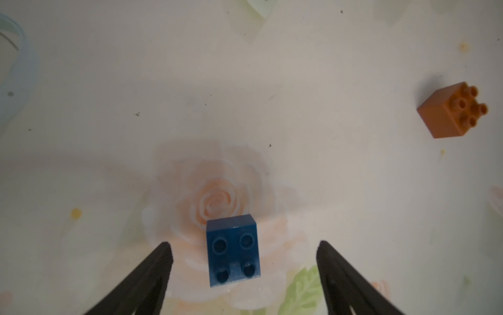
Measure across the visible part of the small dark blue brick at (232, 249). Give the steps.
Physical size ≈ 3.0 cm
Edge pixels: (207, 252), (258, 248)
Size in the image = sqrt((258 - 207)^2 + (252 - 248)^2) = 51 px
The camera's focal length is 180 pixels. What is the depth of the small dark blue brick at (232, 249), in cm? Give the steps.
Distance = focal length * physical size / size in the image = 180 * 3.0 / 51 = 10.6 cm
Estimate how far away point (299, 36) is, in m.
0.151
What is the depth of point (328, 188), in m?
0.150
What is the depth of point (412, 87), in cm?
17.1
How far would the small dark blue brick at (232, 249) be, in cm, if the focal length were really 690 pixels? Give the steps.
Distance = focal length * physical size / size in the image = 690 * 3.0 / 51 = 40.6 cm
